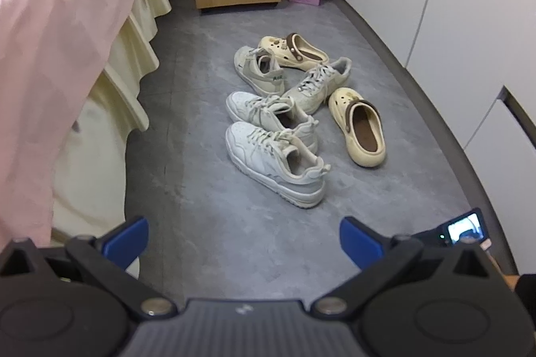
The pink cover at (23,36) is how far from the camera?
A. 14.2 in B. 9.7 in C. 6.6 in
B. 9.7 in
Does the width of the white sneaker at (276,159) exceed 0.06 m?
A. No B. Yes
B. Yes
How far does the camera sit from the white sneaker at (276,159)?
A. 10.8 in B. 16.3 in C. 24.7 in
C. 24.7 in
